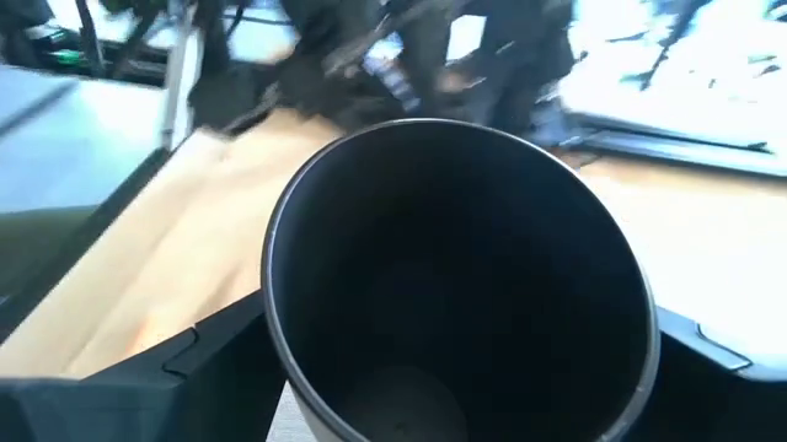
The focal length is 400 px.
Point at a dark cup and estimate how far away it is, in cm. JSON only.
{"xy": [461, 283], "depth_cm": 12.9}
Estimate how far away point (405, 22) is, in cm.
20.4
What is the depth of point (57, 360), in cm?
25.8
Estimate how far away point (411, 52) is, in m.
0.21
